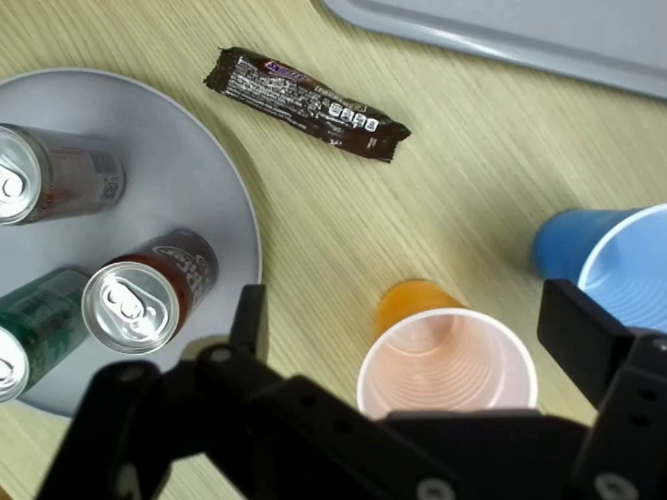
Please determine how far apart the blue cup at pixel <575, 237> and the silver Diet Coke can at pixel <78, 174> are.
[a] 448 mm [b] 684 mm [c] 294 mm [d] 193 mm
c
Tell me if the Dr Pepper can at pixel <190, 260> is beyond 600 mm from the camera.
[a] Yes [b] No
b
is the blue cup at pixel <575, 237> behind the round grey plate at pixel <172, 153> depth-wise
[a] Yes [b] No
b
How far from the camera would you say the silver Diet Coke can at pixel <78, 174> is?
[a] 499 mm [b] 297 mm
b
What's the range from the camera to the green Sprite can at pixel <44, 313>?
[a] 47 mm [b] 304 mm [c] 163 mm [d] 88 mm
b
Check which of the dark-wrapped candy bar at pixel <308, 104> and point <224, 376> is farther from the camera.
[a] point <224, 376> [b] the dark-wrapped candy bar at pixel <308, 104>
b
